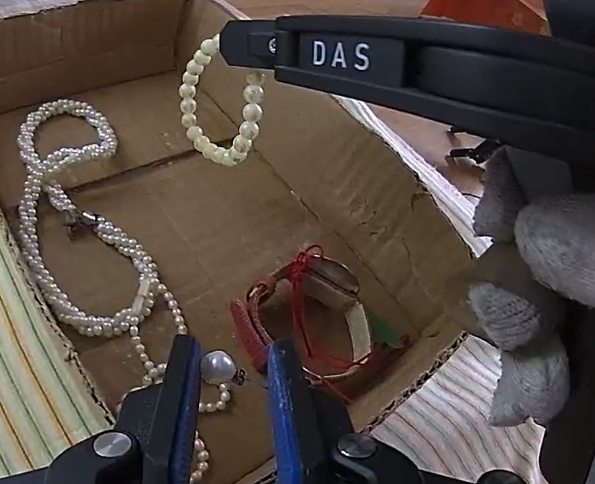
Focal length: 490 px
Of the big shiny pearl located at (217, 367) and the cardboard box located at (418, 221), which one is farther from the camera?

cardboard box

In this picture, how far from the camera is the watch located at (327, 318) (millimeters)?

219

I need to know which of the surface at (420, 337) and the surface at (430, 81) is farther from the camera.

surface at (420, 337)

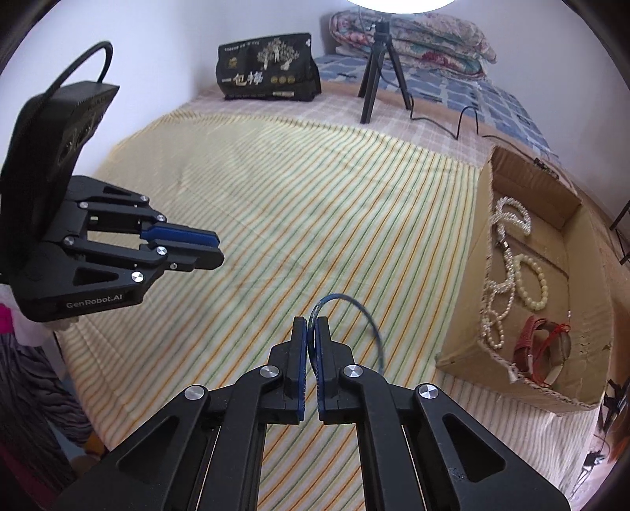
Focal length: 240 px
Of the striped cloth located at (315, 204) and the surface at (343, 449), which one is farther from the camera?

striped cloth located at (315, 204)

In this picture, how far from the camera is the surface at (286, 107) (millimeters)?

379

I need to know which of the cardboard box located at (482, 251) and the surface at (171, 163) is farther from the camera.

surface at (171, 163)

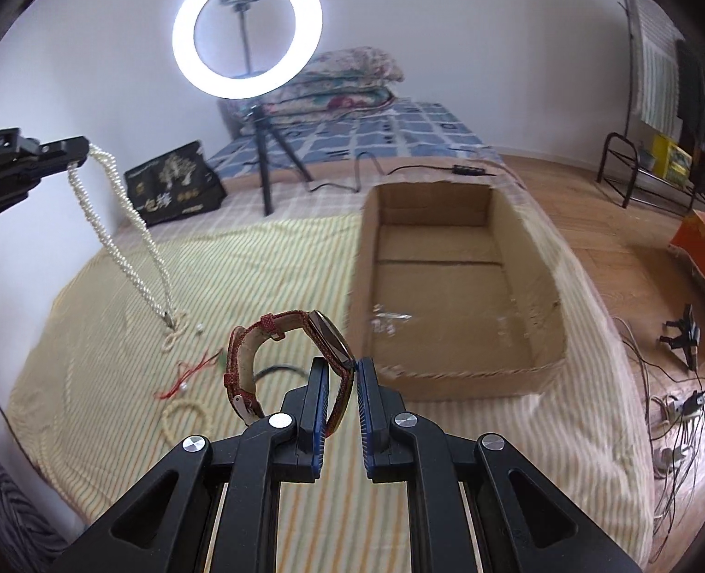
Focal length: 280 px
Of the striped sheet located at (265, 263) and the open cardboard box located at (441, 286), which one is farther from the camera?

striped sheet

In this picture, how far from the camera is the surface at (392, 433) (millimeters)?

72

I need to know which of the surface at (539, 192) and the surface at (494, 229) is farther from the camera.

surface at (539, 192)

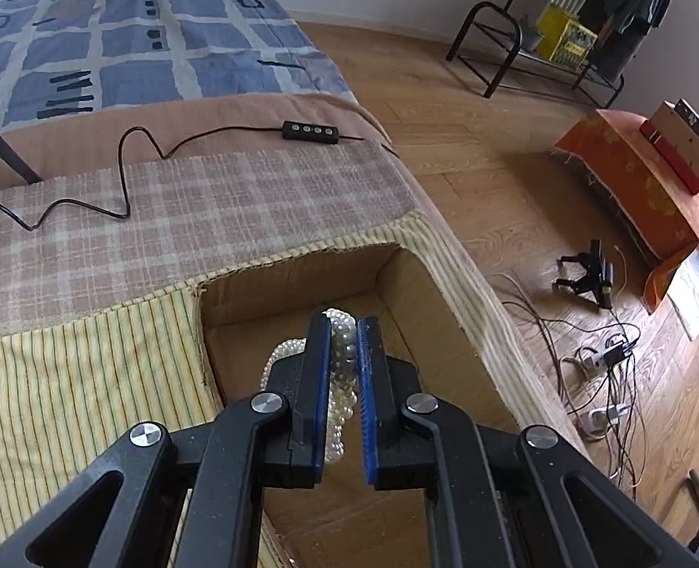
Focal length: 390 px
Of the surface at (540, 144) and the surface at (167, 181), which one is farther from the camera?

surface at (540, 144)

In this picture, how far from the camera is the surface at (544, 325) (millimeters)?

852

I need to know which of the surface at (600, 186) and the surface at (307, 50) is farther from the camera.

surface at (600, 186)

